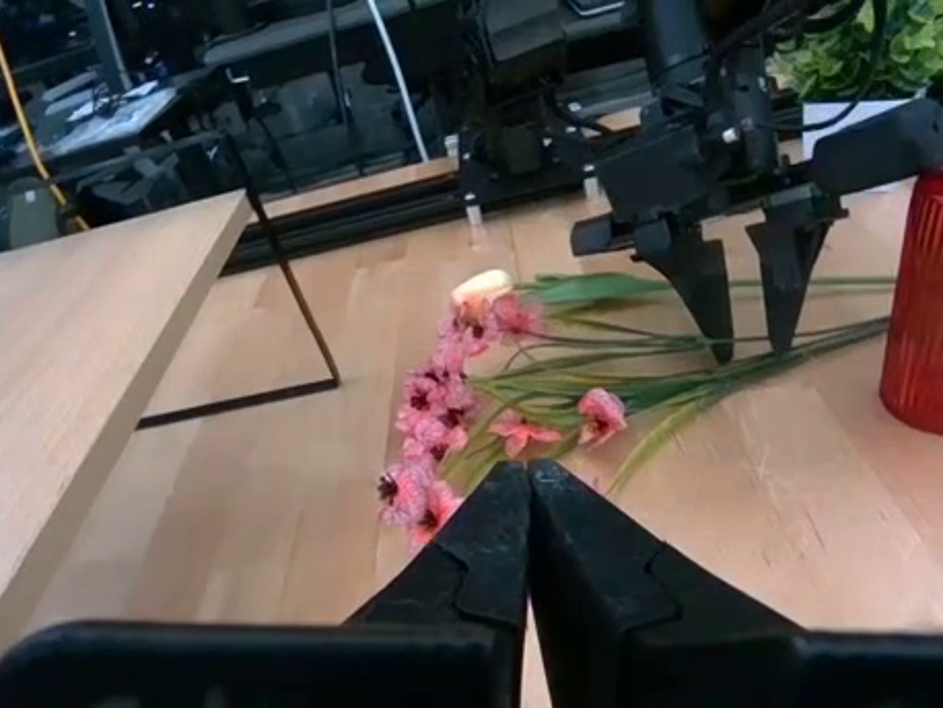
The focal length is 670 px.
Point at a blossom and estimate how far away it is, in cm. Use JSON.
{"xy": [406, 480], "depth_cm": 30.6}
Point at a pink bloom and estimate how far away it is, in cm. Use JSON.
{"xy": [598, 404], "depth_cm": 34.1}
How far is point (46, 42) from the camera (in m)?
2.752
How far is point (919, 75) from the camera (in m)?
0.413
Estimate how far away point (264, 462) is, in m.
0.413
